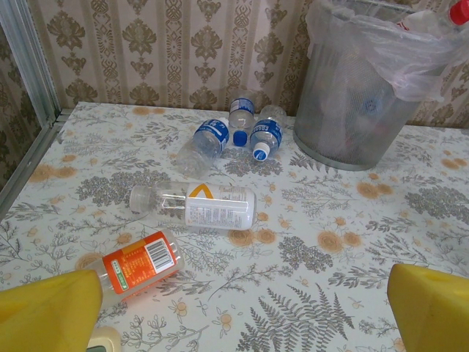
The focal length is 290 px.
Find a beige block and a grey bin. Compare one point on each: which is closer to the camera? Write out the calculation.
Beige block: pixel (102, 341), depth ≈ 29.9 cm
Grey bin: pixel (330, 111), depth ≈ 54.6 cm
Depths: 29.9 < 54.6
Answer: beige block
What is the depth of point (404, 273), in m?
0.085
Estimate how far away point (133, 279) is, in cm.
32.8
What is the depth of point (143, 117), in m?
0.658
